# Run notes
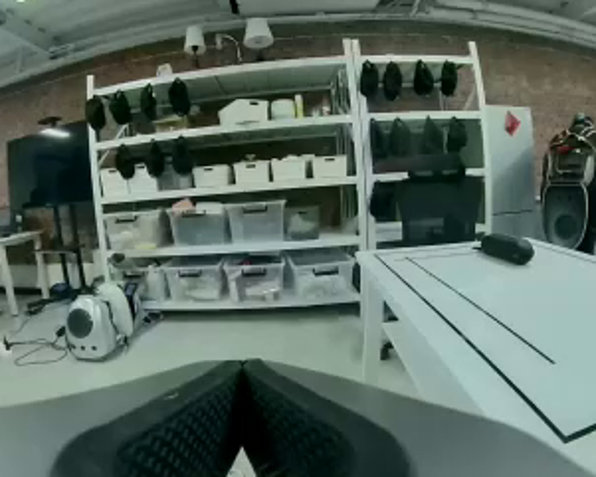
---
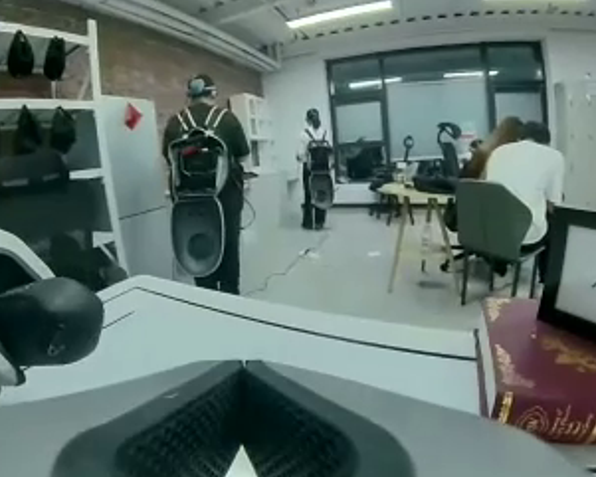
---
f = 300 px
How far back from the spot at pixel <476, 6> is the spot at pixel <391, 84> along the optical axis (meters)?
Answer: 1.24
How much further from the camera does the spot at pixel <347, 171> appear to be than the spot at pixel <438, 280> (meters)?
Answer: 2.78
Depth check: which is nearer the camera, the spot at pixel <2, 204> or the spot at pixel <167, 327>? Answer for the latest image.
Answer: spot at pixel <167, 327>
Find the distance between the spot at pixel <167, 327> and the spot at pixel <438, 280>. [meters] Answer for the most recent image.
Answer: 2.28
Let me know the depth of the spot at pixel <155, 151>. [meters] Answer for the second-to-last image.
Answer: 1.85
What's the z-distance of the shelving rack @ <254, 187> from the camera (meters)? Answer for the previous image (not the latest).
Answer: 2.06
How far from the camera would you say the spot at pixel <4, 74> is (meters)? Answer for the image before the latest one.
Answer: 2.18
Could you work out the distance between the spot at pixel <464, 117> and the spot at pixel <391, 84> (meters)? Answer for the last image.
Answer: 1.27
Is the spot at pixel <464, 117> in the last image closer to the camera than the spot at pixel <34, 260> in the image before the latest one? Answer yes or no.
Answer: no
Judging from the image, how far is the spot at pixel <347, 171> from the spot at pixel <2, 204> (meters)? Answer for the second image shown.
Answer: 4.76
